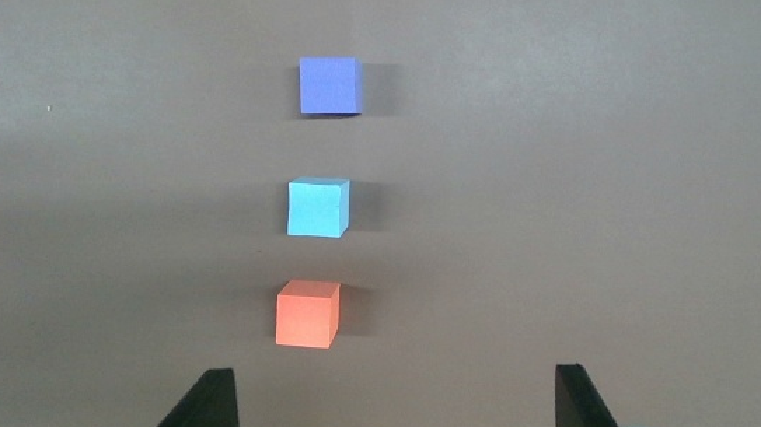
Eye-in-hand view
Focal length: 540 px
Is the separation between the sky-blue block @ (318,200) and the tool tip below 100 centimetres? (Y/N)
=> Y
